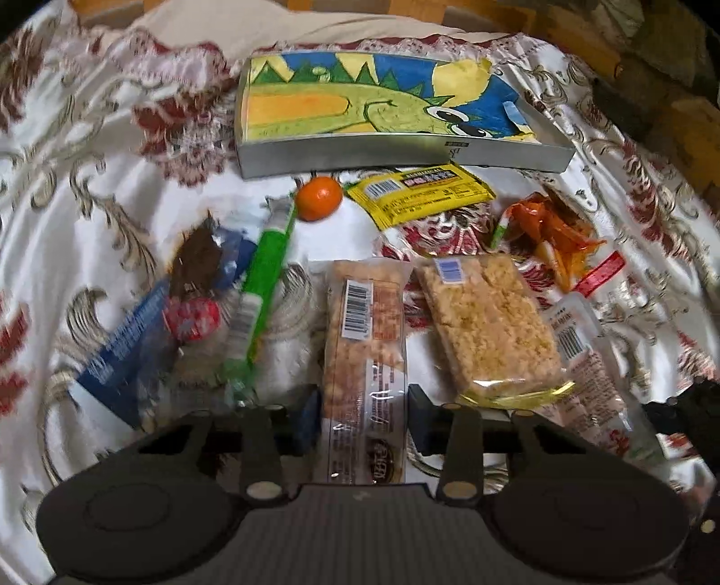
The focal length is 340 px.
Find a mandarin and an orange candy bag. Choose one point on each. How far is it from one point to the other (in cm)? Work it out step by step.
Mandarin: pixel (318, 198), depth ≈ 21.0 cm
Orange candy bag: pixel (545, 230), depth ≈ 21.8 cm
Gap across the image ≈ 16.6 cm
Depth gap = 21.8 - 21.0 = 0.8 cm
Straight-line distance = sqrt(gap across the image^2 + depth gap^2) = sqrt(16.6^2 + 0.8^2) = 16.6 cm
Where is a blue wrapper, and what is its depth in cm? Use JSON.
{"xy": [122, 351], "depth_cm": 13.2}
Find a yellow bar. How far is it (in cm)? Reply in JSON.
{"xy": [419, 196], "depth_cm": 22.8}
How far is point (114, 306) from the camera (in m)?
0.14
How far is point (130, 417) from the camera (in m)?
0.12
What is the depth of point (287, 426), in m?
0.09
